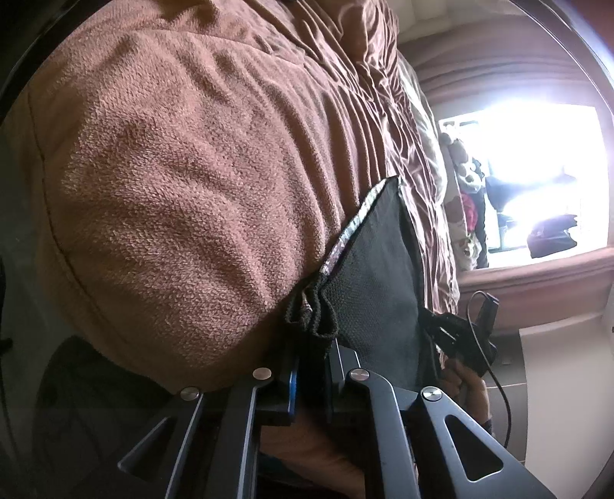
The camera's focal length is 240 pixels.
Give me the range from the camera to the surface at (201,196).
7.7 centimeters.
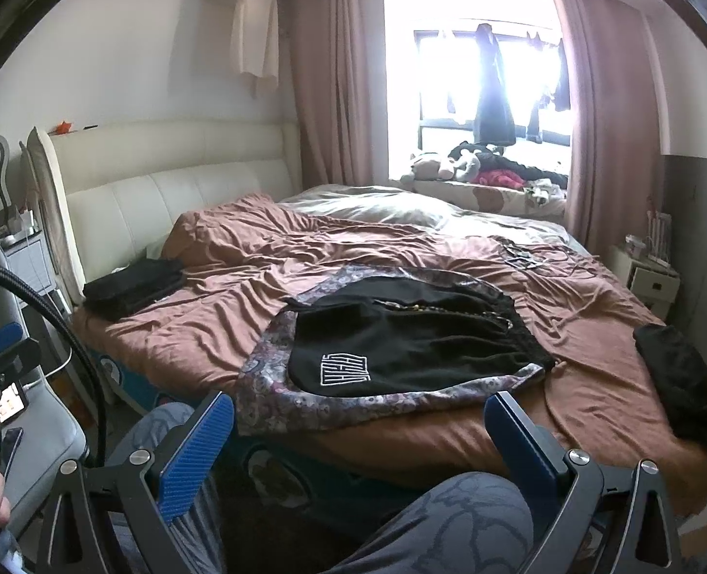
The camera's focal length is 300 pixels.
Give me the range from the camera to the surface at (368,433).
33.6 centimeters.
